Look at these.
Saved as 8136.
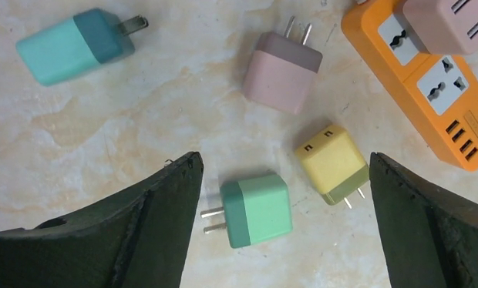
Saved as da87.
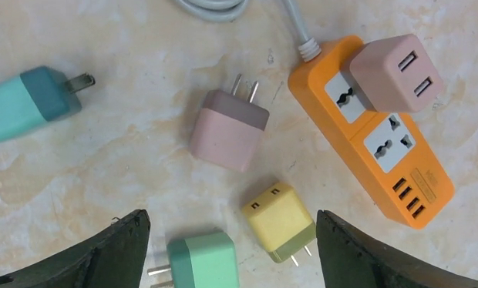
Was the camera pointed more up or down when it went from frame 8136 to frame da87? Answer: Up
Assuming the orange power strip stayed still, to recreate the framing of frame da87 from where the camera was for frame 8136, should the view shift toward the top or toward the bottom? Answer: Toward the top
